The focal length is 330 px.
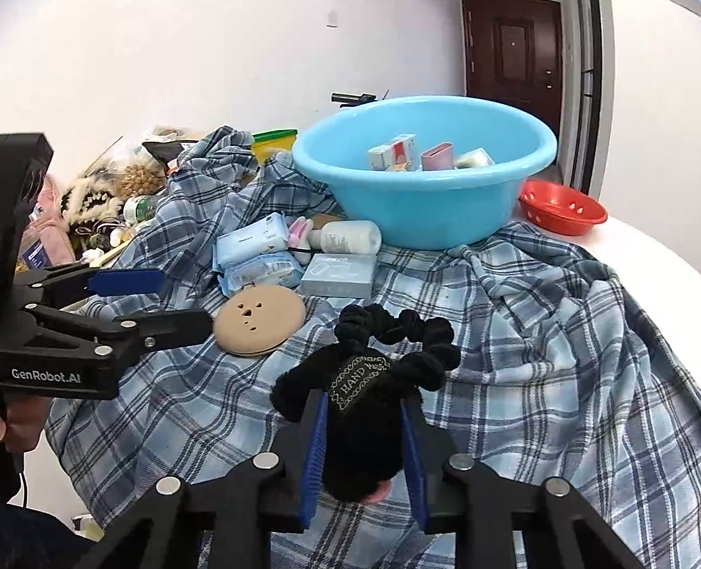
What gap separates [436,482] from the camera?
0.213 feet

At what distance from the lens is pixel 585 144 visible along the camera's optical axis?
2.057 meters

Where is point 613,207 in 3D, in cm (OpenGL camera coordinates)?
(127.2, 42.0, -117.4)

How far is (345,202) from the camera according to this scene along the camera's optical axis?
13.56 inches

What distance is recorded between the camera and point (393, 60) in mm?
1737

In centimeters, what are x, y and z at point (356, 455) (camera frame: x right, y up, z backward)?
(0.2, -5.8, -10.0)

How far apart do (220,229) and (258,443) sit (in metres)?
0.243

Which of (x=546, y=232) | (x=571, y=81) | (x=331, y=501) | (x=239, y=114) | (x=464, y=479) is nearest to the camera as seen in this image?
(x=464, y=479)

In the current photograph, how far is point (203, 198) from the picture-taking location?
417mm

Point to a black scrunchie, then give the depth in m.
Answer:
[367, 380], 0.116 m

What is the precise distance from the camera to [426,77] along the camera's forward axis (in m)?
2.266

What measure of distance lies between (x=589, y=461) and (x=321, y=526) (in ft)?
0.529

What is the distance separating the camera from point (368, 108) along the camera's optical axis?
0.445 metres

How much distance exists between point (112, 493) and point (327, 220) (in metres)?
0.365

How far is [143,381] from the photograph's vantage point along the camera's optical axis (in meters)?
0.235

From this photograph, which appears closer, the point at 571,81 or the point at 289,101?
the point at 289,101

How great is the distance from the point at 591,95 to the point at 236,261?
2878 mm

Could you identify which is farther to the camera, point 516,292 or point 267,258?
point 267,258
